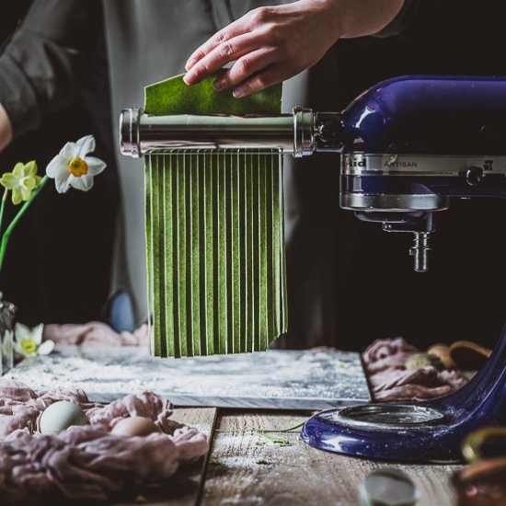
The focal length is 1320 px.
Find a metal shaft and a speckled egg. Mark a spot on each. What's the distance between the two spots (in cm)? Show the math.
Metal shaft: at (216, 132), depth ≈ 142.6 cm
Speckled egg: at (61, 417), depth ≈ 139.3 cm
Difference across the image ≈ 34.5 cm
Depth difference = 142.6 − 139.3 = 3.3 cm
Straight-line distance = √(difference across the image² + depth difference²) = √(34.5² + 3.3²) = 34.7 cm
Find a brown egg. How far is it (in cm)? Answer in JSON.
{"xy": [134, 427], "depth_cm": 133.3}
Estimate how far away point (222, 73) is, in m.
1.474
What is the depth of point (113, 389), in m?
1.668
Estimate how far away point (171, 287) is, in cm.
147.4
